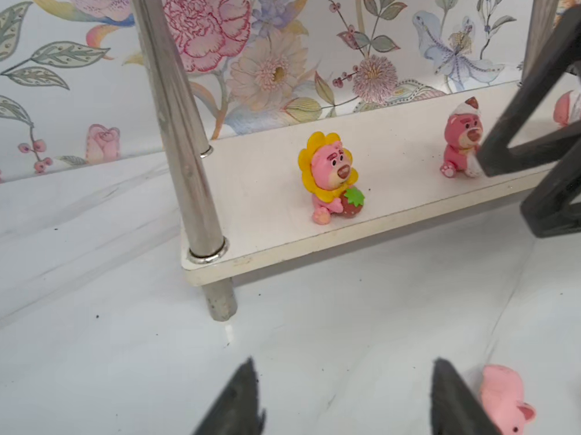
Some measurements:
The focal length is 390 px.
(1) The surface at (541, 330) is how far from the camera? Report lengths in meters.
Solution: About 0.299 meters.
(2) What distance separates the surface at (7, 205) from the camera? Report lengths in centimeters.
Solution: Looks like 53.1 centimeters.
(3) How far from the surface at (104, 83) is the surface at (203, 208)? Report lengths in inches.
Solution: Somewhere around 15.7 inches.
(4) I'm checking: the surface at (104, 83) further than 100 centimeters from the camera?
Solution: nope
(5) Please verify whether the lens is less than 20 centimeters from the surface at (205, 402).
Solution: nope
